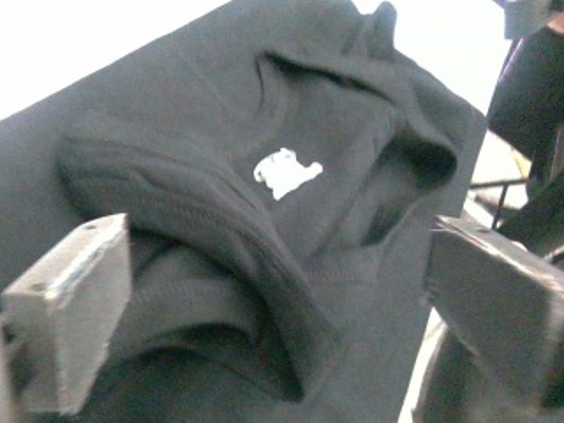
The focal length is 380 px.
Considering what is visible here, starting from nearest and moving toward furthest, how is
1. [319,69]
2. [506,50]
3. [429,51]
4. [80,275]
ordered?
[80,275], [319,69], [429,51], [506,50]

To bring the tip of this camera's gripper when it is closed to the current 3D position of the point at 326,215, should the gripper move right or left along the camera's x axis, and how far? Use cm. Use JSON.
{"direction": "right", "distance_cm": 2.2}

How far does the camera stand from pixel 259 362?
0.491 ft

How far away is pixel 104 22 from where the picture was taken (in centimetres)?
20.8

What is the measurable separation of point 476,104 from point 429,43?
2.96 inches

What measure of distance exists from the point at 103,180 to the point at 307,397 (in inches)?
4.59

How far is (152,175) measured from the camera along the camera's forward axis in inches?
5.24

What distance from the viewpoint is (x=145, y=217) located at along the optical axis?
13.5cm

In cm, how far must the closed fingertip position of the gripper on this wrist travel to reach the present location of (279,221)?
5.4

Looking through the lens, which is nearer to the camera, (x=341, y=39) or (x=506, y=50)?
(x=341, y=39)

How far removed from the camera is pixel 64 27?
0.195 metres

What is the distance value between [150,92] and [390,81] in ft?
0.450

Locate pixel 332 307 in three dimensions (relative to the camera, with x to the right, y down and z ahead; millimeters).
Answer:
(19, 36, 147)

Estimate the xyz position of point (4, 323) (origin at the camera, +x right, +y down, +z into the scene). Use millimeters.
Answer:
(-45, 18, 58)

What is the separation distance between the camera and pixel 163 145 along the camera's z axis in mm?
145

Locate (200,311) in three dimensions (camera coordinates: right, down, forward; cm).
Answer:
(-2.9, 3.5, 13.1)

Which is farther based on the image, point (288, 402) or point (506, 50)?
point (506, 50)

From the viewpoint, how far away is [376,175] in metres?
0.238

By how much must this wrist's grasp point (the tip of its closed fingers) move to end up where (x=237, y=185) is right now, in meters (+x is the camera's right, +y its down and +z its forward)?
(-0.016, -0.017, 0.030)

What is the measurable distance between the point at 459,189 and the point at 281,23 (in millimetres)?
169

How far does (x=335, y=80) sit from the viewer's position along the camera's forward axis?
0.751ft

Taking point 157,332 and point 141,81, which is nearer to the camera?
point 157,332

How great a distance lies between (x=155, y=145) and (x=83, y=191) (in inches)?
1.29

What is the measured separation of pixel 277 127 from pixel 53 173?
11.3 cm

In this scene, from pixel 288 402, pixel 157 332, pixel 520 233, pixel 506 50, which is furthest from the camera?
pixel 520 233

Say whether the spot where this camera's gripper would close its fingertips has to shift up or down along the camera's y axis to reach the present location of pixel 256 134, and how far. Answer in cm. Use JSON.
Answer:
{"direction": "up", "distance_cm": 4.9}

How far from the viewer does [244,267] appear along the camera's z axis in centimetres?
13.2
